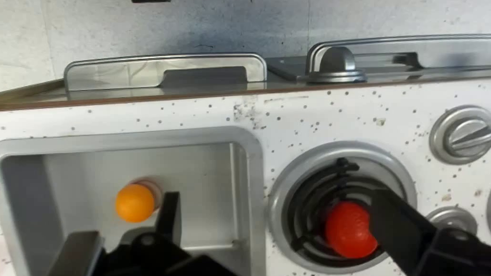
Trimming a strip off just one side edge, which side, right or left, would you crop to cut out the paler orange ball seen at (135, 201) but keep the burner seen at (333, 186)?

left

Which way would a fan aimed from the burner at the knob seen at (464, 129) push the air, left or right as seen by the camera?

right

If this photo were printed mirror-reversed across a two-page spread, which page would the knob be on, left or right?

left

